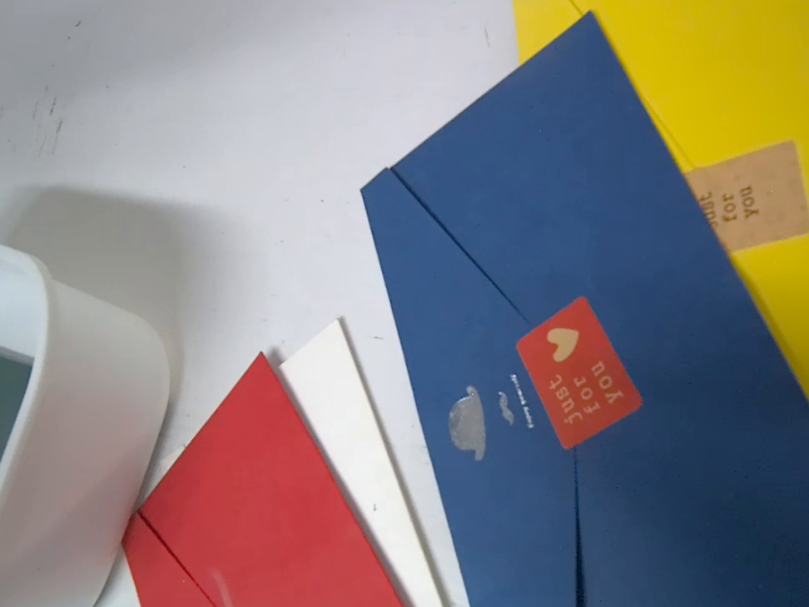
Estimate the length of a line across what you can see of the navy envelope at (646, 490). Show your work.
Real size: about 10.8 cm
Opposite edges: (468, 590), (806, 402)
Size in pixels = sqrt((806 - 468)^2 + (590 - 402)^2) = 387 px
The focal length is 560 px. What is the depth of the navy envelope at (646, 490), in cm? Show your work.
Distance from the camera = focal length * real size / size in pixels = 560 * 10.8 / 387 = 15.6 cm
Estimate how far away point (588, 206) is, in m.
0.186
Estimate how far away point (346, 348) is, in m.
0.223
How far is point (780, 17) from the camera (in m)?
0.168
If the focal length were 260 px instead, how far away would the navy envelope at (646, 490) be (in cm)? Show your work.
Distance from the camera = focal length * real size / size in pixels = 260 * 10.8 / 387 = 7.3 cm
